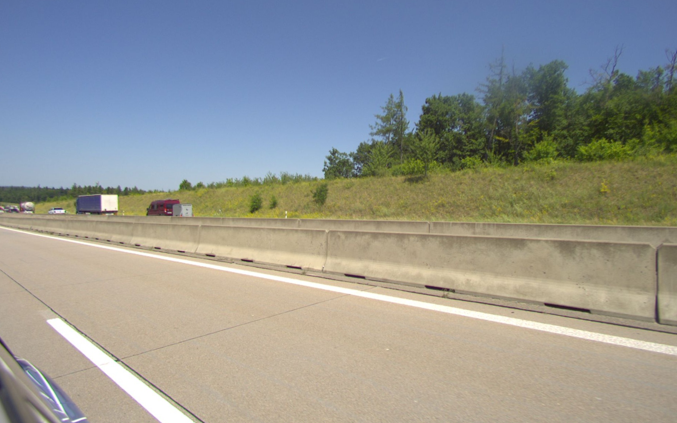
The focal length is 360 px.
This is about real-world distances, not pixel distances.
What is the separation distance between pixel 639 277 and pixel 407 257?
354 centimetres

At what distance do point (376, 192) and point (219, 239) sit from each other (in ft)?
105

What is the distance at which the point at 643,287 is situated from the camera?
4.86 meters

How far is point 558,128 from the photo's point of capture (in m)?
56.9

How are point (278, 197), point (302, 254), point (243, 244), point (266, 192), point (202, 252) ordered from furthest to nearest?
point (266, 192)
point (278, 197)
point (202, 252)
point (243, 244)
point (302, 254)

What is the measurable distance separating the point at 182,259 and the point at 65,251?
6621mm

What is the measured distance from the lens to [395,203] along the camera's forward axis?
38.5 metres

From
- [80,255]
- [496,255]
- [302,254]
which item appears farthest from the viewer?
[80,255]

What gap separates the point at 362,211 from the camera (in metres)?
39.5

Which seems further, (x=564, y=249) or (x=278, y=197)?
(x=278, y=197)

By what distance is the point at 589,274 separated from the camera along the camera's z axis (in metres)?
5.27

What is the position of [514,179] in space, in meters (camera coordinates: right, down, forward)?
(16.21, -2.85, 33.44)

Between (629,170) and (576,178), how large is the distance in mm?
3478

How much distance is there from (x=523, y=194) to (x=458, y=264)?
28058 mm

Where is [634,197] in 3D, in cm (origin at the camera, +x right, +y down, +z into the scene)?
(2052, -96, 2528)

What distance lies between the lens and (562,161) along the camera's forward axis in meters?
34.8

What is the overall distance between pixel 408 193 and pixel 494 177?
8.64 meters

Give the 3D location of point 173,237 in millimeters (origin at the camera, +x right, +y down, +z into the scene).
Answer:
(-6261, 976, 13808)

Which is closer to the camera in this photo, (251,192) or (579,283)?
(579,283)

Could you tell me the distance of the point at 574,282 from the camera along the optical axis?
5383mm

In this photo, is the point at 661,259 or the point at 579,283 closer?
the point at 661,259

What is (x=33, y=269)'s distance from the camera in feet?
32.0

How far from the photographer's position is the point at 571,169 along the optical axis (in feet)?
103
